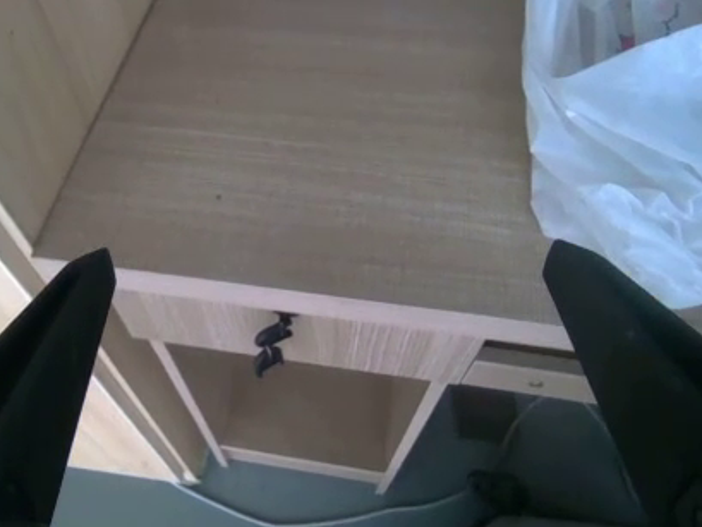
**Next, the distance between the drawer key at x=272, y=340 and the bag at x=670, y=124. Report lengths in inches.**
approx. 10.8 in

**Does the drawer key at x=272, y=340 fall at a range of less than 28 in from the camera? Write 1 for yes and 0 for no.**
1

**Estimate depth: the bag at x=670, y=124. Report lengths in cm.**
approx. 33.3 cm

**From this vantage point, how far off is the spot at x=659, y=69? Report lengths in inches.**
approx. 13.2 in

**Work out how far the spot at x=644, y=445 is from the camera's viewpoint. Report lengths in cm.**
approx. 10.0 cm

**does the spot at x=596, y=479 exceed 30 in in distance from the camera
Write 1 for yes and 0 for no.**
1

